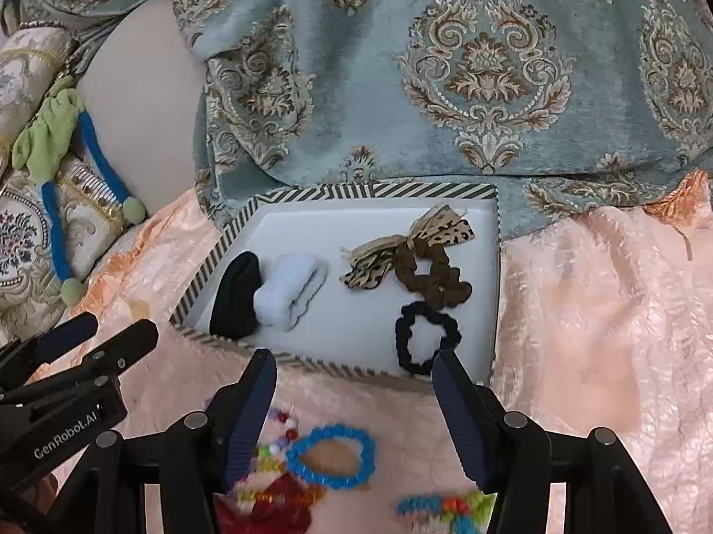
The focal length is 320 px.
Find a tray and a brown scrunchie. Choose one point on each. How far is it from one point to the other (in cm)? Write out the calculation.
Tray: at (345, 336), depth ≈ 28.8 cm
Brown scrunchie: at (441, 287), depth ≈ 27.2 cm
Offset across the image ≈ 9.4 cm
Depth offset = 28.8 - 27.2 = 1.6 cm
Straight-line distance = √(offset across the image² + depth offset²) = √(9.4² + 1.6²) = 9.5 cm
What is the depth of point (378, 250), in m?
0.300
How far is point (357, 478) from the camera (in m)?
0.195
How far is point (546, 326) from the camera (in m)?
0.223
